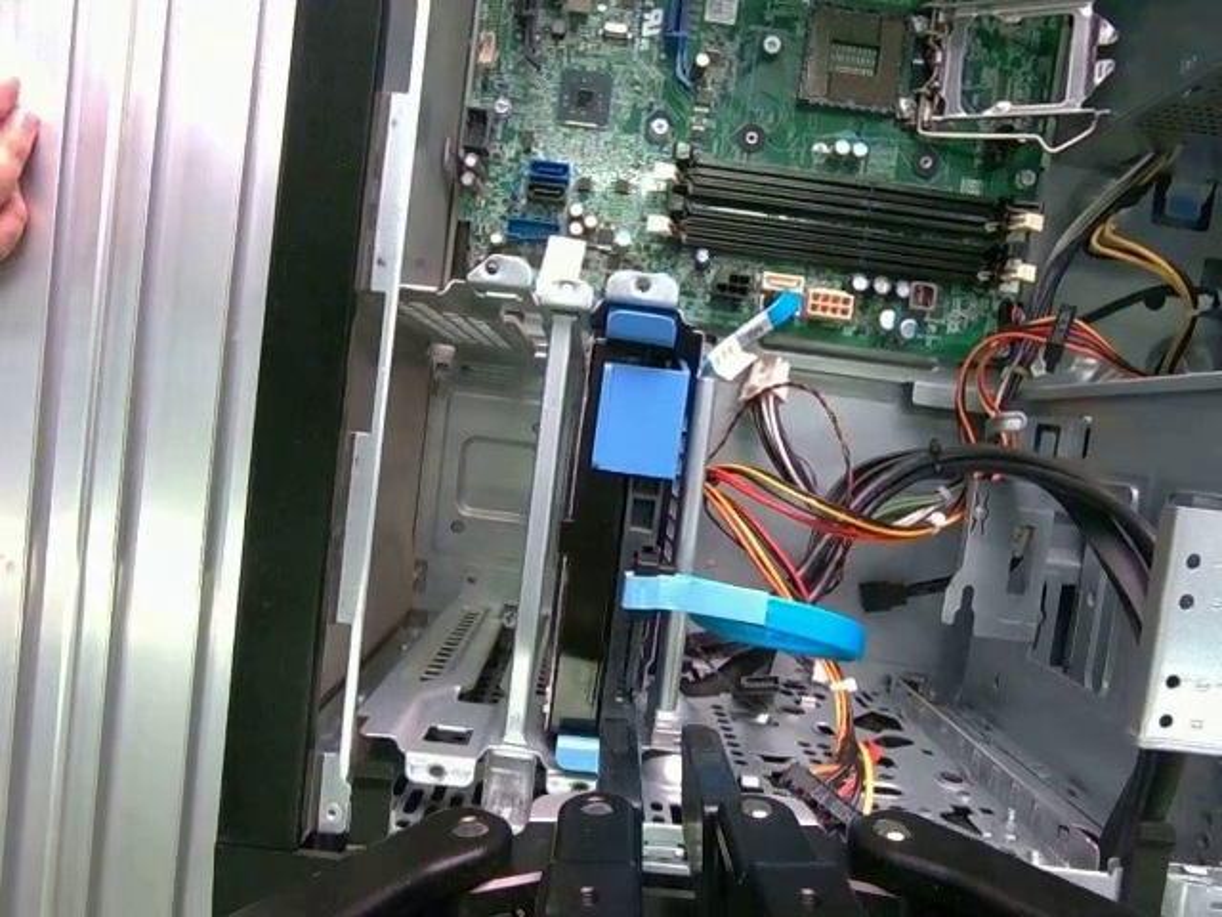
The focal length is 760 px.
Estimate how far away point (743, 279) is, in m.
0.31
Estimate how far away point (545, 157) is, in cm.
31.6
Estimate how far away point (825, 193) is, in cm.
31.3
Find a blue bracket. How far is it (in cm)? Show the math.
Position in the image: (745, 616)
Endpoints: (626, 589), (864, 642)
Size in the image = sqrt((864 - 626)^2 + (642 - 589)^2) = 244 px
Physical size: about 6.1 cm
Distance = focal length * physical size / size in the image = 760 * 6.1 / 244 = 19.0 cm
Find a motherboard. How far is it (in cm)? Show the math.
Position in the image: (722, 144)
Endpoints: (464, 135), (1038, 190)
Size in the image = sqrt((1038 - 464)^2 + (190 - 135)^2) = 577 px
Physical size: about 24.3 cm
Distance = focal length * physical size / size in the image = 760 * 24.3 / 577 = 32.0 cm
